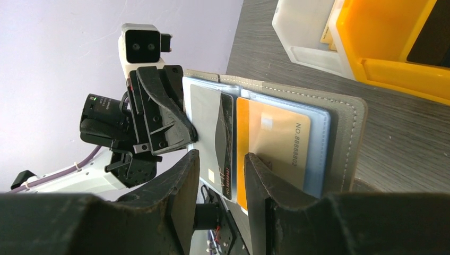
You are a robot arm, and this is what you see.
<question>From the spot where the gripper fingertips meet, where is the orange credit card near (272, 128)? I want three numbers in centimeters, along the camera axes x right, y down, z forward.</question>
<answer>(2.9, -1.6, -2.0)</answer>
